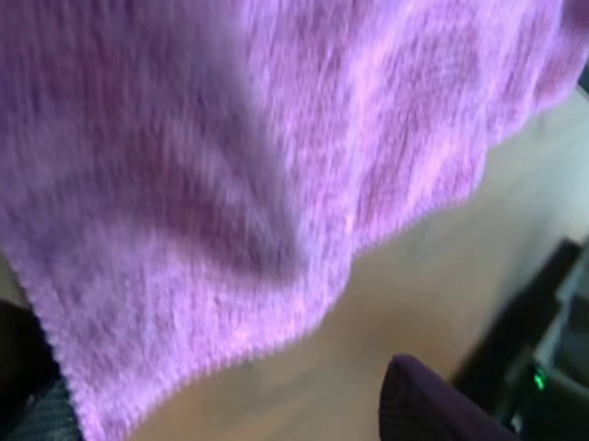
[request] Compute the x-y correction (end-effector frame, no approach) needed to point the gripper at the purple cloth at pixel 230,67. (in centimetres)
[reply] 0.2 to the right, then 5.1 up
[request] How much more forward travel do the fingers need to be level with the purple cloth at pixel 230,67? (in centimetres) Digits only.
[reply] 1.7
